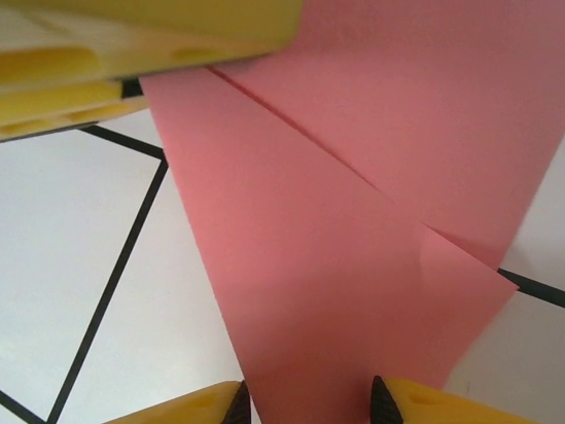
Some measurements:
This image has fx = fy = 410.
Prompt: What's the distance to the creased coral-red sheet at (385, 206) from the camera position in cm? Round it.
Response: 11 cm

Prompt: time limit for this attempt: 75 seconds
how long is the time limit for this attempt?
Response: 75 seconds

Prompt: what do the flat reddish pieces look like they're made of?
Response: paper or thin card

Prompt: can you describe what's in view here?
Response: flat pinkish-red sheets overlap on a white surface crossed by dark lines. yellow parts show at the top left and along the bottom edge, and the bottom ones have dark tips that look like gripper fingers.

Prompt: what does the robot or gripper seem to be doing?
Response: it seems to be handling or picking up a reddish sheet.

